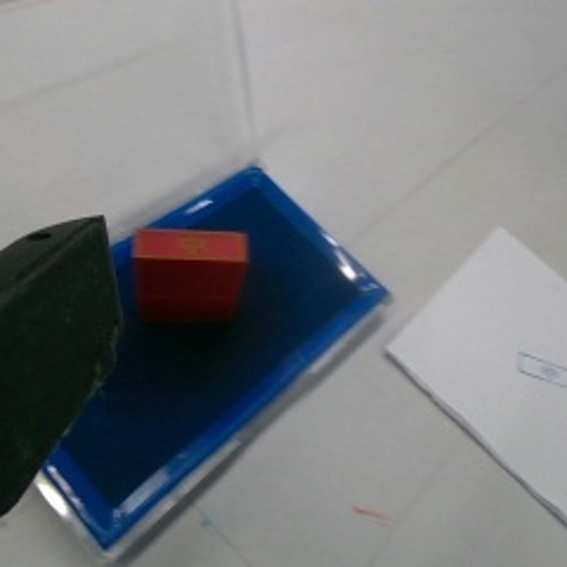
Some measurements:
Test: the red block at 190,263 width greater than 2 cm?
Yes.
From where the camera stands, is the white paper at 511,350 or the blue tray at 197,376 closer?
The blue tray.
distance camera the red block at 190,263
15 cm.
